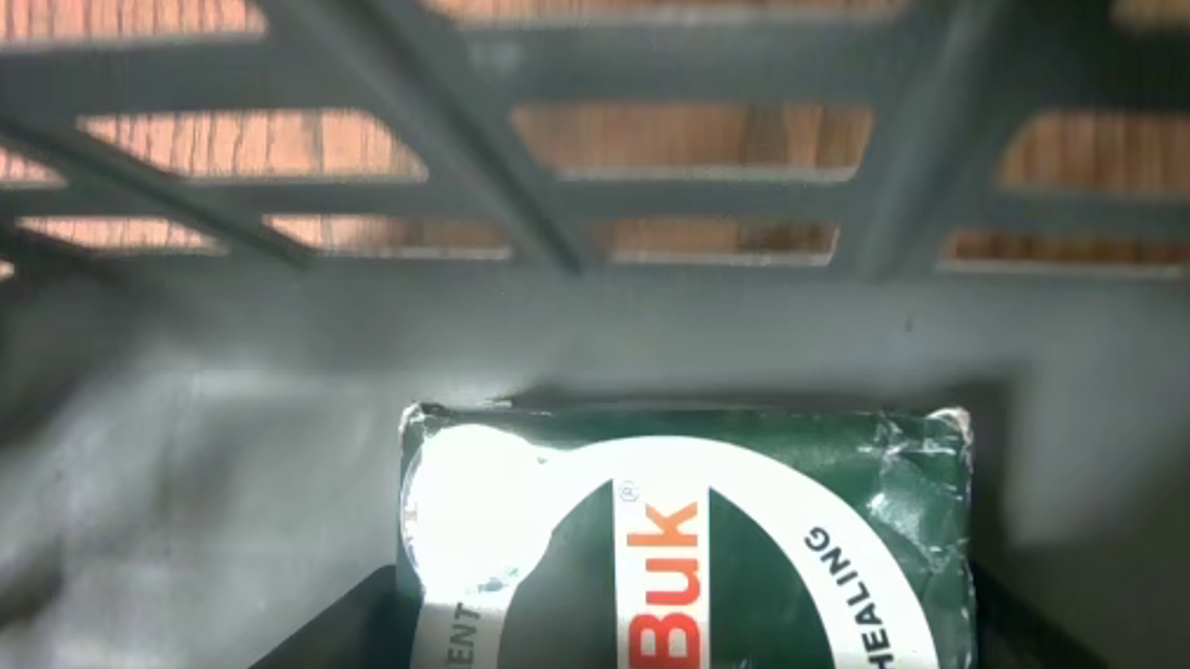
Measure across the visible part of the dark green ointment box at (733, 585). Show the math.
Real size ≈ 5.7 cm
Edge pixels: (401, 585), (969, 585)
Apparent size = 969 - 401 = 568 px
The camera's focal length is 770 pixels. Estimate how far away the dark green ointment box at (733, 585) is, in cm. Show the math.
Depth = focal length × real size / apparent size = 770 × 5.7 / 568 = 7.7 cm
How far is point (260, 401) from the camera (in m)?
0.110
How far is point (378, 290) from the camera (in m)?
0.106
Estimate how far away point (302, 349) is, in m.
0.109
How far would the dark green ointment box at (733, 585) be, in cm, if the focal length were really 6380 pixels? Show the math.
Depth = focal length × real size / apparent size = 6380 × 5.7 / 568 = 64.0 cm
